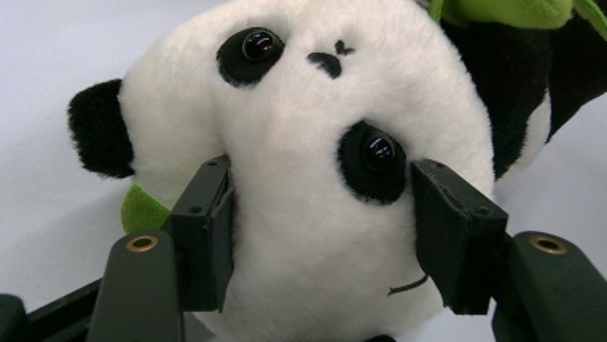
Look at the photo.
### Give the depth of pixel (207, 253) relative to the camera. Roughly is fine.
0.07 m

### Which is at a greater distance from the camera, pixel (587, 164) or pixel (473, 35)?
pixel (587, 164)

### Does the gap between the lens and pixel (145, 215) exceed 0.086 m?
yes

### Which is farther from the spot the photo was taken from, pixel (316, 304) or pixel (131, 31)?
pixel (131, 31)

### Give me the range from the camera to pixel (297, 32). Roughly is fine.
0.11 m

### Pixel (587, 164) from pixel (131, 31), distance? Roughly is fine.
0.38 m

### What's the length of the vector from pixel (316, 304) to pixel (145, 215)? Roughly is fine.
0.06 m

